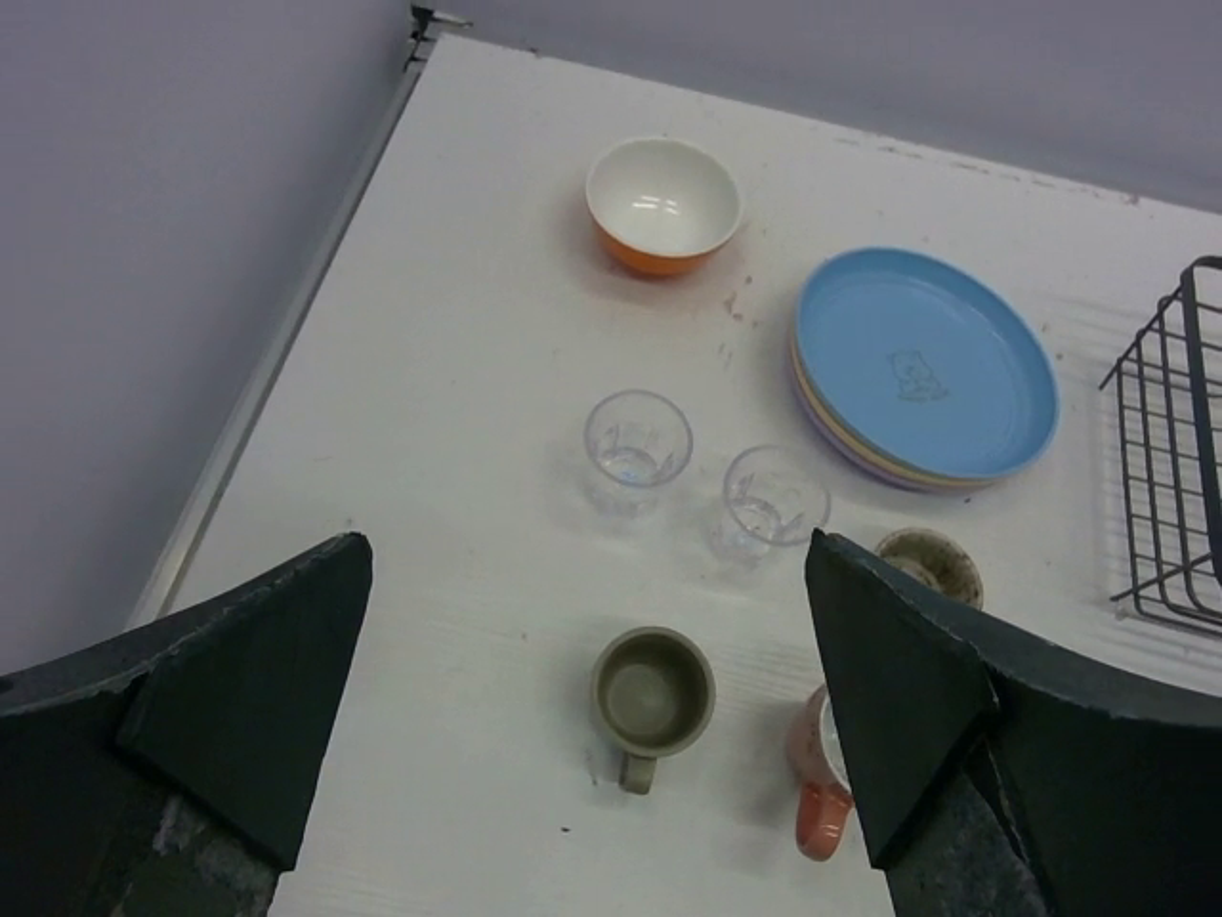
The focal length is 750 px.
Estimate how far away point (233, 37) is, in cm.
44.4
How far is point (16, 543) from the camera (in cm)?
36.3
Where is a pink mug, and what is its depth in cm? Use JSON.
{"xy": [812, 744], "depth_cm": 37.4}
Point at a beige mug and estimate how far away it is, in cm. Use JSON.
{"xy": [652, 686], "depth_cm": 42.4}
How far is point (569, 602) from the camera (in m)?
0.457
